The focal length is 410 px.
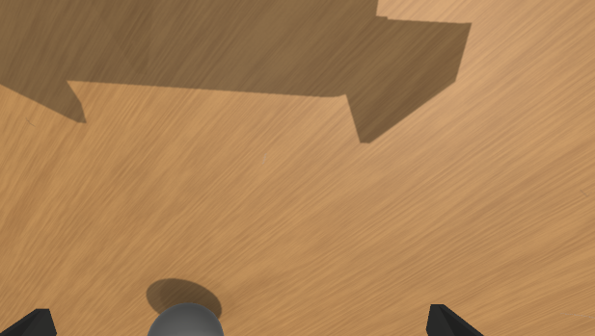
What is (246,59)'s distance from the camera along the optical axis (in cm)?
14.1

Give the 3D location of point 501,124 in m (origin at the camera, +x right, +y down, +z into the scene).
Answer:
(0.072, -0.016, 0.151)

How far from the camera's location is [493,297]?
0.207 meters

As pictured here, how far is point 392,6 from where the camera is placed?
0.420ft

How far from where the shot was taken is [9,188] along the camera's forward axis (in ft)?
0.600

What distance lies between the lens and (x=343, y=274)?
204 millimetres

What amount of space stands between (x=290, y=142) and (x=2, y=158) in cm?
12.6

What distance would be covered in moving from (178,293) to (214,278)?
2.5 cm

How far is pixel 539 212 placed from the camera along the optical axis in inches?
6.84

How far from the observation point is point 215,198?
0.589 feet

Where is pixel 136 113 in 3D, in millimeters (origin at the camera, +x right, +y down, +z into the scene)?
(-62, -21, 156)

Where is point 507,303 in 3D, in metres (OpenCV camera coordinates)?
(0.101, 0.066, 0.209)

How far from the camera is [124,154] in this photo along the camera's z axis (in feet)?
0.550

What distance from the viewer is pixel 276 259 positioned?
0.200 meters
